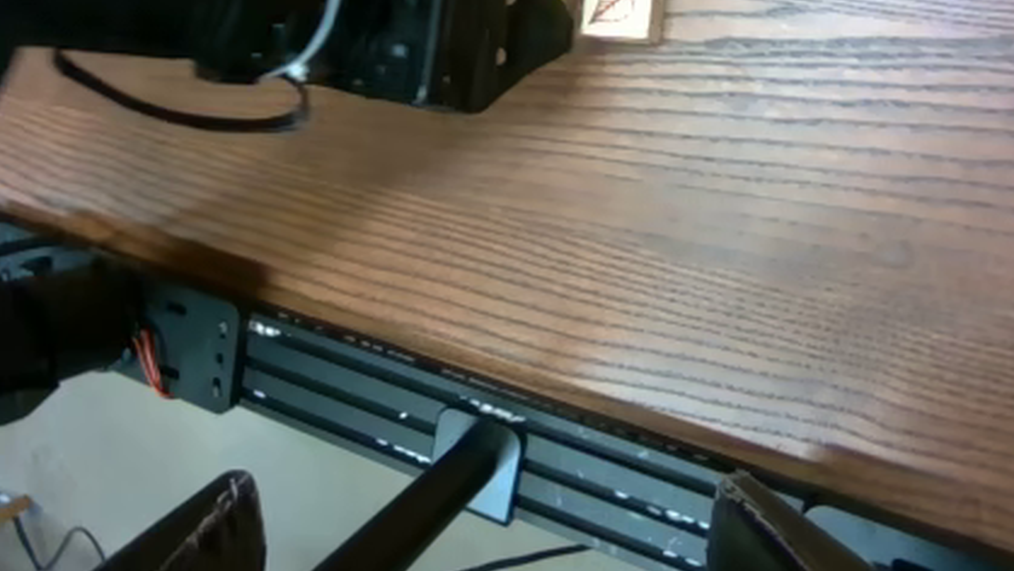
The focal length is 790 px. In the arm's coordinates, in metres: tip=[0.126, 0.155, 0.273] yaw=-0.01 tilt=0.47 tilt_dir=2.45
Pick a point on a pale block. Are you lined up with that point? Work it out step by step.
Pale block: at (620, 13)
Spot straight below the gripper: (717, 227)
Offset right in the picture ~ -0.041 m
Offset up in the picture ~ 0.093 m
Picture right, in the arm's axes = (cos(yaw), sin(yaw)) = (cos(-0.01), sin(-0.01)) = (1.000, -0.010)
Picture up, in the arm's axes = (-sin(yaw), cos(yaw)) = (0.010, 1.000)
Move = offset right * picture right + offset up * picture up = -0.041 * (1.000, -0.010) + 0.093 * (0.010, 1.000) = (-0.040, 0.093) m
New position = tip + move = (0.126, 0.155) + (-0.040, 0.093) = (0.086, 0.248) m
Length of the move = sqrt((-0.040)**2 + 0.093**2) = 0.101 m
Lined up (within 0.02 m)? 0.101 >= 0.02, so no
